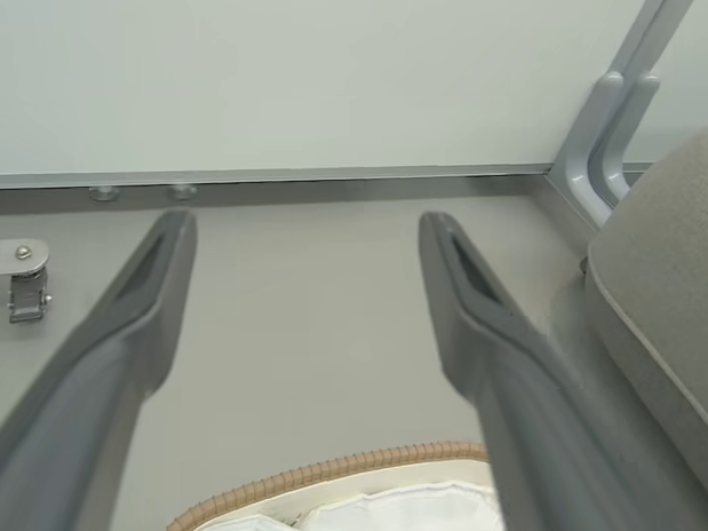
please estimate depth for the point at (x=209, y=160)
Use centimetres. It's 66.4 centimetres away.
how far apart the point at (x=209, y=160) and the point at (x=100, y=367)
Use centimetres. Around 62.4 centimetres, point to point.
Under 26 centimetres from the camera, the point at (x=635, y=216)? no
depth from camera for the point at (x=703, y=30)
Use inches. That's 30.2 inches.
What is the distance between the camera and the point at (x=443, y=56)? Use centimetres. Roughly 65.9 centimetres.
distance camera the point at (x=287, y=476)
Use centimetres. About 37.8 centimetres from the camera.
